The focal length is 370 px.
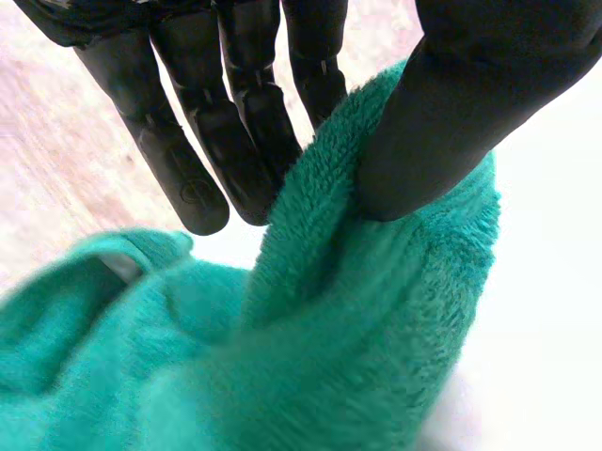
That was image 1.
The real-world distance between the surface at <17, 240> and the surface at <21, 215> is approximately 3.3 centimeters.
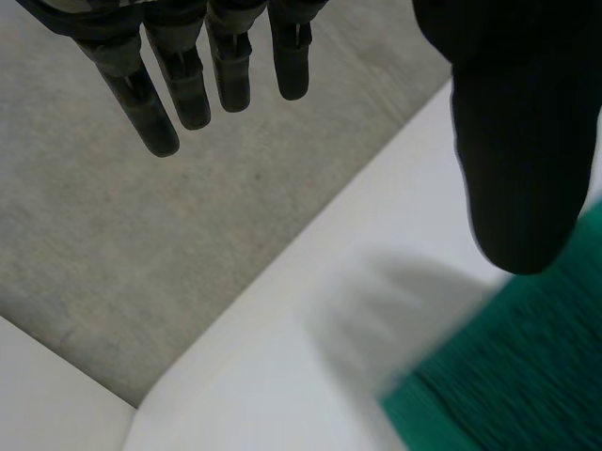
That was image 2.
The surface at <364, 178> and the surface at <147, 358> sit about 39.8 centimeters from each other.
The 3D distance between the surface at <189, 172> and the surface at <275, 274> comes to 17.9 centimeters.
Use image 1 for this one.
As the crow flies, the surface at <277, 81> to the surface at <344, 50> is 19.0 centimeters.
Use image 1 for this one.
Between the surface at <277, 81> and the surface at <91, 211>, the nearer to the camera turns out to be the surface at <91, 211>.
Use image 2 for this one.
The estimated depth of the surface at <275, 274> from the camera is 47.9 centimeters.
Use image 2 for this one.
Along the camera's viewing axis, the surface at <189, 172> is 49.5 centimeters out.
